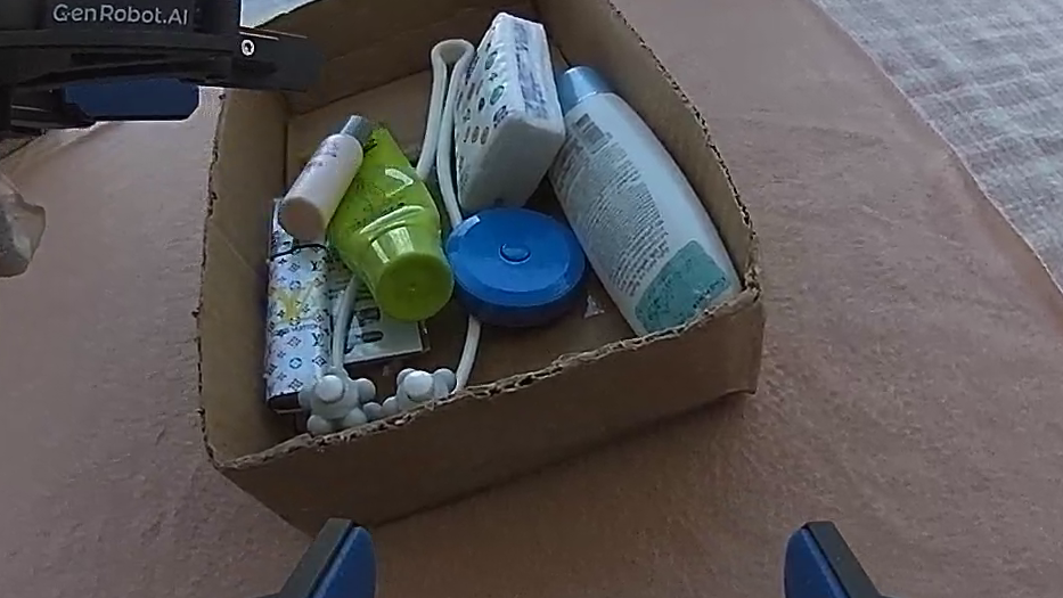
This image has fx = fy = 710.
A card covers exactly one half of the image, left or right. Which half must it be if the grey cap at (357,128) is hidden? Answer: left
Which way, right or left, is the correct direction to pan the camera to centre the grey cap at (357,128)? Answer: left
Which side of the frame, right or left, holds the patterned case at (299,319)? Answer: left
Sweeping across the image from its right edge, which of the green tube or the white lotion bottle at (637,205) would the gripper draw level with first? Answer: the white lotion bottle
